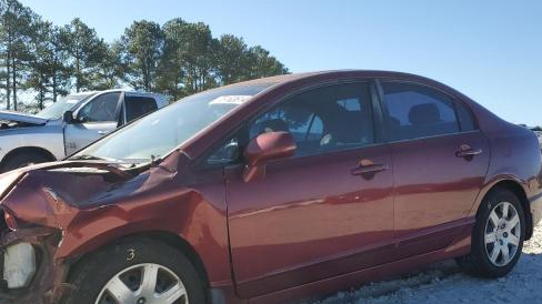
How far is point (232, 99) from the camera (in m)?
3.59
